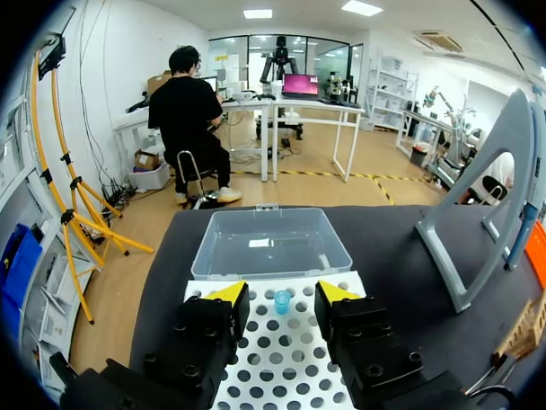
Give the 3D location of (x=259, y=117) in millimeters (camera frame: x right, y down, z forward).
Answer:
(-224, -1446, 2915)

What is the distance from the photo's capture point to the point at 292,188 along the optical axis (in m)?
1.70

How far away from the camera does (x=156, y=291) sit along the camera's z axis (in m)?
0.17

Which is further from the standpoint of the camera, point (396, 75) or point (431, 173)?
point (396, 75)

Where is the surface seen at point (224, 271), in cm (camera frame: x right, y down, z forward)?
(-5.2, 7.0, 19.2)

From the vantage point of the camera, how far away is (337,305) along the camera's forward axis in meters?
0.07

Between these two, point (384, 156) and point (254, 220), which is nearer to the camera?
point (254, 220)

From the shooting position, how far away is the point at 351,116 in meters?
4.17

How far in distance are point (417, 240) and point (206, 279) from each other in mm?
294

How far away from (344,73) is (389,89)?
1.69 metres

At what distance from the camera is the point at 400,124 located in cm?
265.4

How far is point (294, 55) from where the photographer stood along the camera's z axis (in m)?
4.05

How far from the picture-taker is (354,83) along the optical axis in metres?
4.26

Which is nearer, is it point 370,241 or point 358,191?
point 370,241

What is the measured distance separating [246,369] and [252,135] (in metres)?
3.05

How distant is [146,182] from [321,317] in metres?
2.03

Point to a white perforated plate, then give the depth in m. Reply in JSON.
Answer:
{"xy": [281, 364], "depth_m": 0.080}

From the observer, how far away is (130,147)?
1676 millimetres
